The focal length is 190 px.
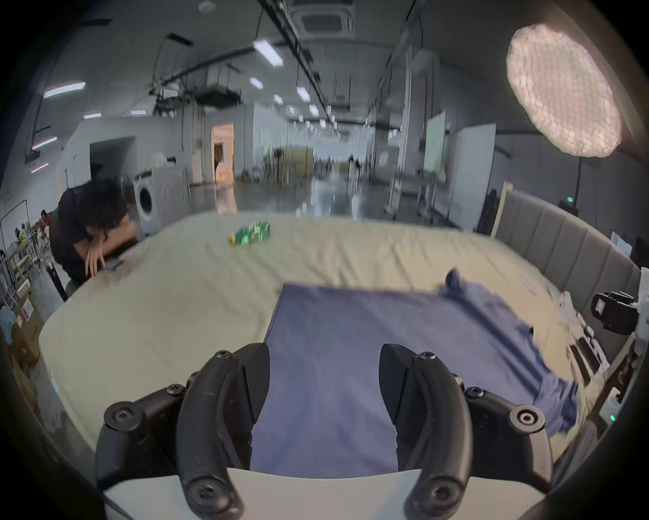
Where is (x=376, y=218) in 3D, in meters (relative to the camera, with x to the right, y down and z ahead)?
(0.811, -0.663, 2.907)

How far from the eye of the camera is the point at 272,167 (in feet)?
18.644

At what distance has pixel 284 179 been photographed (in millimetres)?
5356

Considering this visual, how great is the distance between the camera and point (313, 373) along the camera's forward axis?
0.265 metres

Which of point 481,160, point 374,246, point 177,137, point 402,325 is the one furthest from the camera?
point 177,137

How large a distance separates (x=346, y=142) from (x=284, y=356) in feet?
23.980

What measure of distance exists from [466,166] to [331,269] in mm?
3442

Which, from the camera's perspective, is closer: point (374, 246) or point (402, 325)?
point (402, 325)

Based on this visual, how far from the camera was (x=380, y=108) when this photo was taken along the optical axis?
17.599ft

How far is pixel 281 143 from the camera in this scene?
20.418ft

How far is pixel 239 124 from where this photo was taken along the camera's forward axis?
5294mm

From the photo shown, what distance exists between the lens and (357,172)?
6.443m

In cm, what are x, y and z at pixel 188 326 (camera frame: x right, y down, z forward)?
(-27.0, 13.1, 30.7)

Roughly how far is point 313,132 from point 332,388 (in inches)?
297.77

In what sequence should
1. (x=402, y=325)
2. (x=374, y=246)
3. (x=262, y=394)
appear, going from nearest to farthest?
1. (x=262, y=394)
2. (x=402, y=325)
3. (x=374, y=246)

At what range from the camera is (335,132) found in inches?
234.43

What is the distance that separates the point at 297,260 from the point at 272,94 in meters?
8.082

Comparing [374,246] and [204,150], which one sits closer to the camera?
[374,246]

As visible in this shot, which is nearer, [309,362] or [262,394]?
[262,394]

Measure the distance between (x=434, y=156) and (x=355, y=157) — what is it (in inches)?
140.96

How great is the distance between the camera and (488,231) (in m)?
2.217

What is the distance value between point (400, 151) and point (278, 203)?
171.51 inches

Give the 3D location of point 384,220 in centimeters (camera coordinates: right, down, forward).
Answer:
(92.8, -62.6, 284.0)
